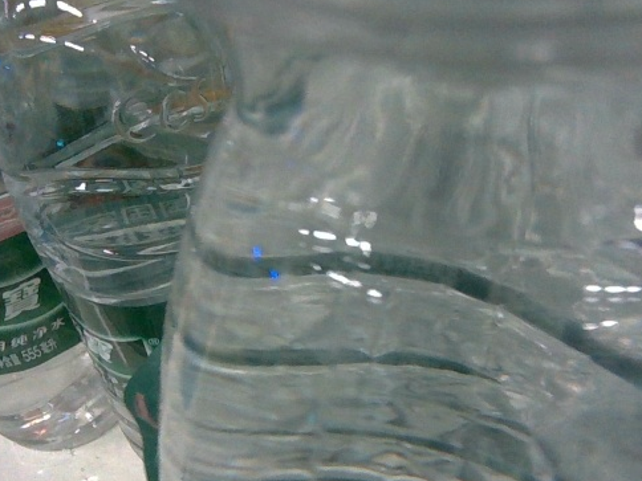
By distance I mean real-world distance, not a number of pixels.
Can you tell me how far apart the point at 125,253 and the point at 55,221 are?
0.018 metres

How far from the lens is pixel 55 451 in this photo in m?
0.227

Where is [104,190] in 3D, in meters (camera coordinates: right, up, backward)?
(-0.050, 0.012, -0.123)

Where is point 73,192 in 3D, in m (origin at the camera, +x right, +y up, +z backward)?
(-0.057, 0.011, -0.123)

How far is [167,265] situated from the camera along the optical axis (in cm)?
13.2

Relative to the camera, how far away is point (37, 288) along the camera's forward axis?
169mm

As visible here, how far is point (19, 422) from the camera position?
8.34 inches

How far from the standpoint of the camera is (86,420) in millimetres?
220

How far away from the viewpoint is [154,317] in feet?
0.460

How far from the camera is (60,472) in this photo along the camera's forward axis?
22.0cm

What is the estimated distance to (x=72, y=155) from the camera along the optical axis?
4.69 inches

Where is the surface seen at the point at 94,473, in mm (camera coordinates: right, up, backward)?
(-93, -97, -219)

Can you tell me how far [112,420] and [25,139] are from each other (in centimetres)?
15.3

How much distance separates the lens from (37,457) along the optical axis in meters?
0.225
